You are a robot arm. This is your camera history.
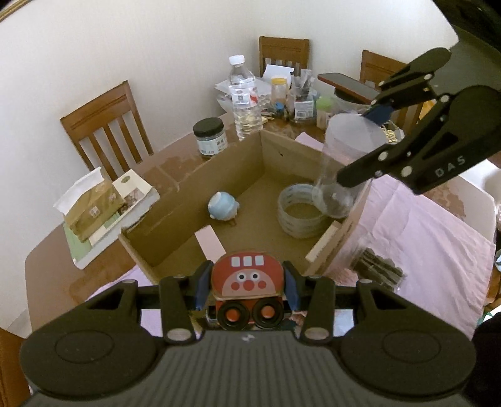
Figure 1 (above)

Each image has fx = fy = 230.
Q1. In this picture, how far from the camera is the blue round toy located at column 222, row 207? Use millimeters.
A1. 370 millimetres

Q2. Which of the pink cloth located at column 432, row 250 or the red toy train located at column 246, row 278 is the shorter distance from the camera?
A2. the red toy train

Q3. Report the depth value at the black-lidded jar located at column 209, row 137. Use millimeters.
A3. 498 millimetres

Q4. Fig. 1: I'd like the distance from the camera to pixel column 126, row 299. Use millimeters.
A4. 76 millimetres

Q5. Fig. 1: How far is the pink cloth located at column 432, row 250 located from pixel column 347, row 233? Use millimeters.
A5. 177 millimetres

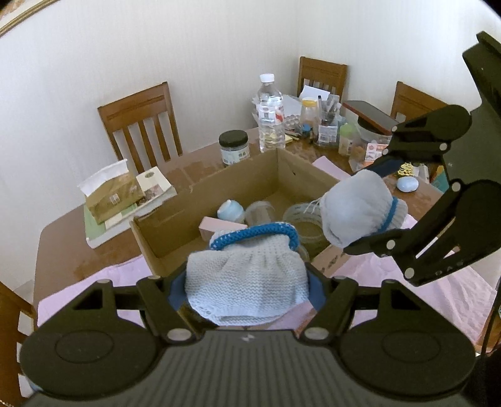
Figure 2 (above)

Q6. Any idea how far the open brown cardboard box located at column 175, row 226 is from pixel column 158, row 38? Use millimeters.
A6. 1075 millimetres

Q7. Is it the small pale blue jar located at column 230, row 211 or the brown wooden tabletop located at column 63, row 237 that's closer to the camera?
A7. the small pale blue jar

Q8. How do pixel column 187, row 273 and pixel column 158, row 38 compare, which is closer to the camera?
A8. pixel column 187, row 273

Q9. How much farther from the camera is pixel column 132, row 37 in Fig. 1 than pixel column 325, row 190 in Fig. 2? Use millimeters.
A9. 441 millimetres

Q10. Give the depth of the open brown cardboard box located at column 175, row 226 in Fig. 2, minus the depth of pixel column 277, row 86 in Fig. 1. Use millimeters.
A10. -264 millimetres

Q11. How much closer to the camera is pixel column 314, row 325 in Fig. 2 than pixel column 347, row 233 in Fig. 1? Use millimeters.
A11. 248 millimetres

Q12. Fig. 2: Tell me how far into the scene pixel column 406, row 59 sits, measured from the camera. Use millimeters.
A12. 731 millimetres

